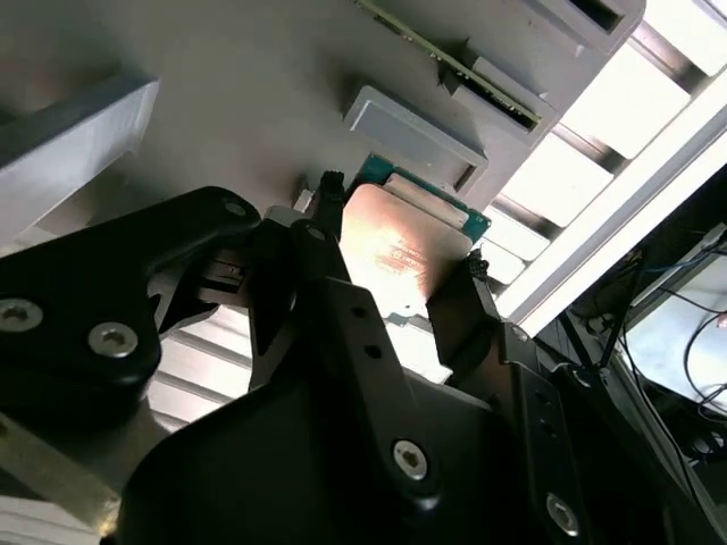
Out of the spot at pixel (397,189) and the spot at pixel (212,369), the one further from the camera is the spot at pixel (212,369).
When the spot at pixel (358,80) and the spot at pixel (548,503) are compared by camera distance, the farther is the spot at pixel (358,80).
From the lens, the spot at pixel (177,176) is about 19 cm away.
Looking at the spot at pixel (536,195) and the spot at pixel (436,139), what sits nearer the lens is the spot at pixel (436,139).
